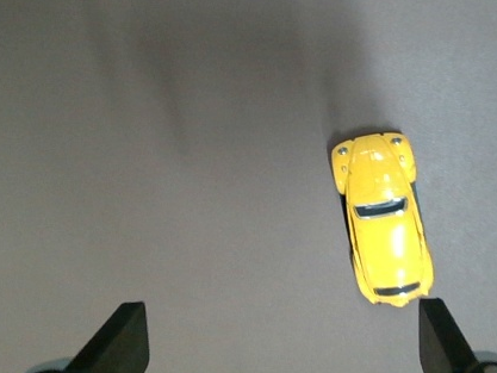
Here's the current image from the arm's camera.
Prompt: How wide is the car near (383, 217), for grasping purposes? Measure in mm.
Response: That'd be about 41mm.

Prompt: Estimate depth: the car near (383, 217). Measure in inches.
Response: Its depth is about 9.9in.

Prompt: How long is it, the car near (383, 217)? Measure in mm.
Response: around 101mm

